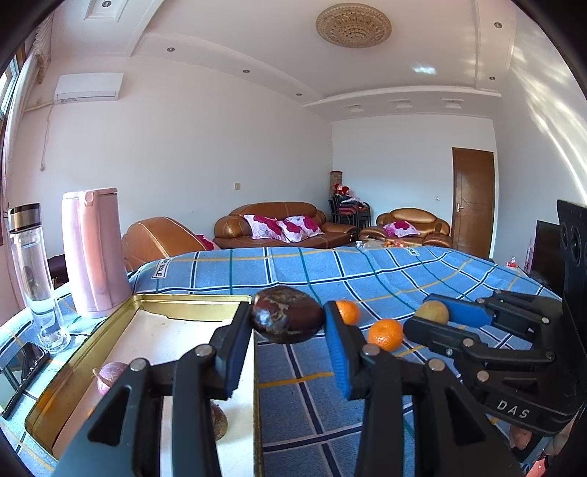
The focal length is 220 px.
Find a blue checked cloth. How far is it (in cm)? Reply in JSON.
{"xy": [310, 429], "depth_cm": 14.7}
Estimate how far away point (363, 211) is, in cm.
405.4
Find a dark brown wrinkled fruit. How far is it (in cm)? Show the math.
Position in the image: (286, 315)
Endpoints: (252, 314), (324, 314)
Size in pixels = 324 - 252 = 72 px
Actual size ≈ 3.6 cm
Depth = focal length × actual size / size in pixels = 220 × 3.6 / 72 = 11.0 cm
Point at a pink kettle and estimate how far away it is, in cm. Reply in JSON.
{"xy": [98, 279], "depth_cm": 24.9}
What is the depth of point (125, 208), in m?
1.872
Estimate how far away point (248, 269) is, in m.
0.454
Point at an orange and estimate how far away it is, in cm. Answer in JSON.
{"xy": [386, 333], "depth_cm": 24.1}
